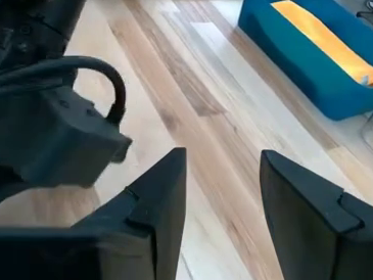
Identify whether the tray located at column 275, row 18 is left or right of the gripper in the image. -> Right!
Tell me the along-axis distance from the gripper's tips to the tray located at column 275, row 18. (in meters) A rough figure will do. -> Approx. 0.40 meters.
